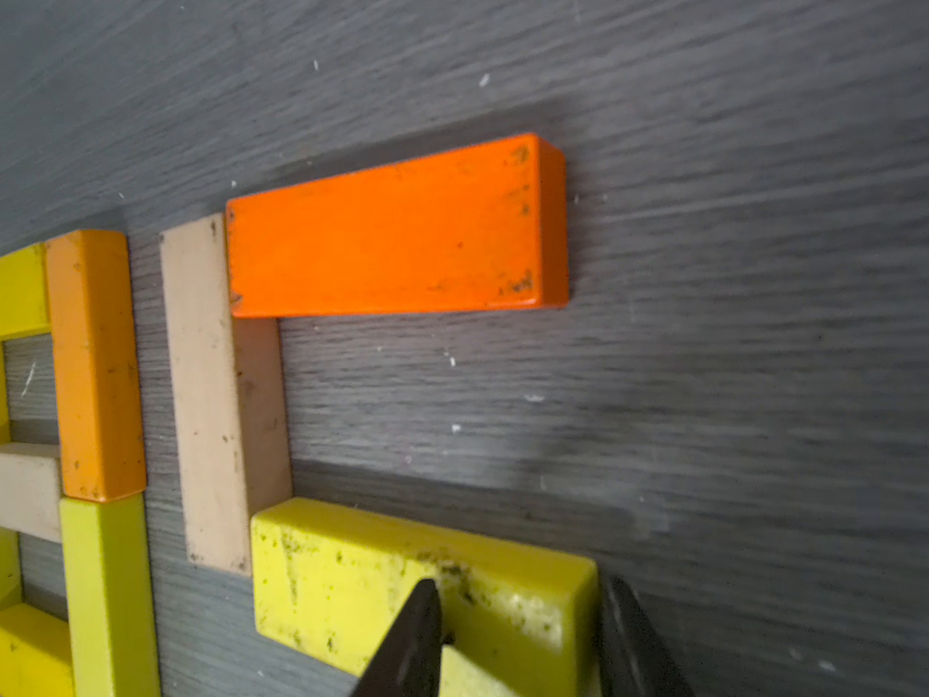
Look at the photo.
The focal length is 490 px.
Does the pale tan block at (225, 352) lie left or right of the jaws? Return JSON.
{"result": "left"}

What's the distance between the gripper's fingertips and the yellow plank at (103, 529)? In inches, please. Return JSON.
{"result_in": 6.6}

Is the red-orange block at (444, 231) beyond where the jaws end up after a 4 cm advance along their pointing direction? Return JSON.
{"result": false}

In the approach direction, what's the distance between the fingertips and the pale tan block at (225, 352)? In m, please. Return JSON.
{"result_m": 0.051}

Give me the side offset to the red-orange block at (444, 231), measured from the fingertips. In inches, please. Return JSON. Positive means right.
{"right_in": -0.7}

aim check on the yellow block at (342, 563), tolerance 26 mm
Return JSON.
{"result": false}

